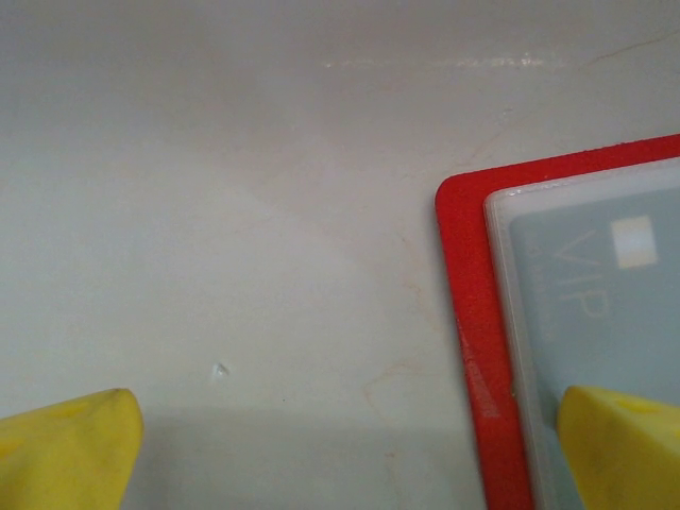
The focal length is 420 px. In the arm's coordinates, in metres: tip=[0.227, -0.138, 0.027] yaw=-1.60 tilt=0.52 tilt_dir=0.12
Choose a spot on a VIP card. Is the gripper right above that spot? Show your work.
VIP card: at (595, 287)
Going straight down, the gripper lands at: (352, 392)
Offset right in the image ≈ 0.060 m
Offset up in the image ≈ 0.026 m
Image right, in the arm's axes = (cos(yaw), sin(yaw)) = (cos(-1.60), sin(-1.60)) = (-0.029, -1.000)
Image up, in the arm's axes = (-sin(yaw), cos(yaw)) = (1.000, -0.029)
Move = offset right * image right + offset up * image up = 0.060 * (-0.029, -1.000) + 0.026 * (1.000, -0.029) = (0.024, -0.061) m
New position = tip + move = (0.227, -0.138) + (0.024, -0.061) = (0.251, -0.199) m
Distance to move = sqrt(0.024^2 + (-0.061)^2) = 0.066 m
Lined up (within 0.02 m)? 0.066 >= 0.02, so no
